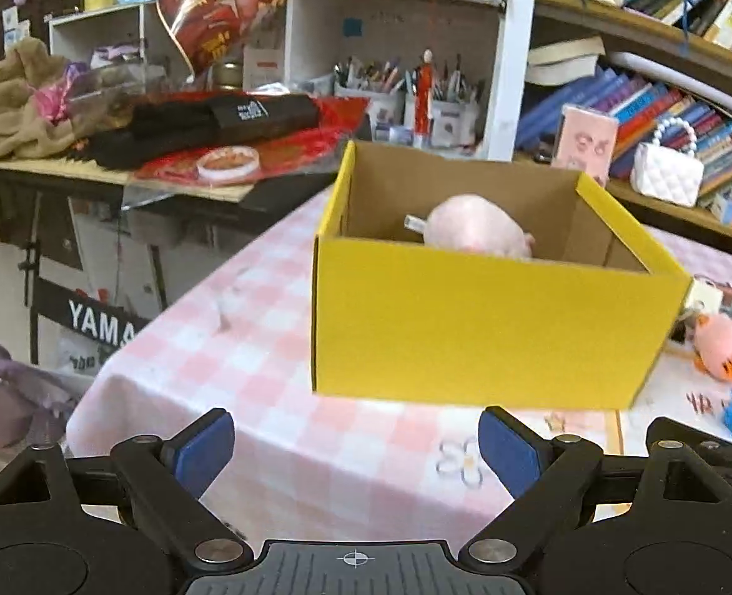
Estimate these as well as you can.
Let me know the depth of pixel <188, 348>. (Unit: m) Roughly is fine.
0.34
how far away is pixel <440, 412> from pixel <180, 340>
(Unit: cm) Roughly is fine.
20
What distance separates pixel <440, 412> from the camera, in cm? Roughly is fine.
30
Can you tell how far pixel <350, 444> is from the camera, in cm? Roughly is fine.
28
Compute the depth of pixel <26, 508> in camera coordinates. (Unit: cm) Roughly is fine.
6
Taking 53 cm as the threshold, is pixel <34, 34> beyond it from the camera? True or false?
true
